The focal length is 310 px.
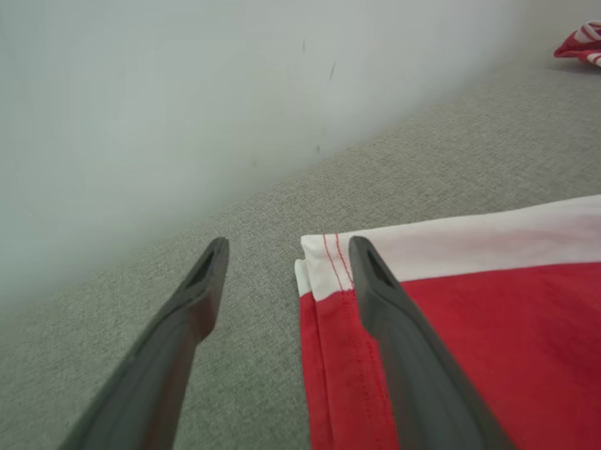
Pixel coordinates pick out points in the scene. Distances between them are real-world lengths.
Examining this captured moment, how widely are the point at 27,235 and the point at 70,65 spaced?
0.504ft

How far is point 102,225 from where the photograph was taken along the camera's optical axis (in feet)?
0.956

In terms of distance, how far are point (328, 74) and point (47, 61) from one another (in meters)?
0.274

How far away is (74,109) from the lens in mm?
235

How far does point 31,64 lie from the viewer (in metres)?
0.206

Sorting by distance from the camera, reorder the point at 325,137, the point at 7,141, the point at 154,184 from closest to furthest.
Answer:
the point at 7,141 → the point at 154,184 → the point at 325,137

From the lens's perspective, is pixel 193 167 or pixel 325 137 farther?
pixel 325 137

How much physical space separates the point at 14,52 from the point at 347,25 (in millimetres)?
311

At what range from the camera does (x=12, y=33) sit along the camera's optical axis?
0.632ft

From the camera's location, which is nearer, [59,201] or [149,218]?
[59,201]

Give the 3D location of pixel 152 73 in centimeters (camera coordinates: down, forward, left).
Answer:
(-13.1, 25.7, 12.7)

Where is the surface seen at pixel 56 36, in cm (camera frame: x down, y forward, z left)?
(-13.8, 20.7, 17.7)

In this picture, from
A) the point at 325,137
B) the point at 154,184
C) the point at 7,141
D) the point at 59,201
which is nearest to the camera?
the point at 7,141

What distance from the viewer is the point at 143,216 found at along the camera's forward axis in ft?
1.024

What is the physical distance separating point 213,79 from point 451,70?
392 millimetres

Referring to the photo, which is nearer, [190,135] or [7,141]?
[7,141]

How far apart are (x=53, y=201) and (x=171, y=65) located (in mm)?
160

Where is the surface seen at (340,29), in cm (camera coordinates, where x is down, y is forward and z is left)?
(-21.8, 34.6, -4.4)

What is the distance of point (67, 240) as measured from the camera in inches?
10.94

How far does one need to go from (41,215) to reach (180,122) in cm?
15.2

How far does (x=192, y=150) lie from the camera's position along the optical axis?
12.24 inches

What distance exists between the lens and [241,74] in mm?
304

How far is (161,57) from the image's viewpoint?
0.255 metres
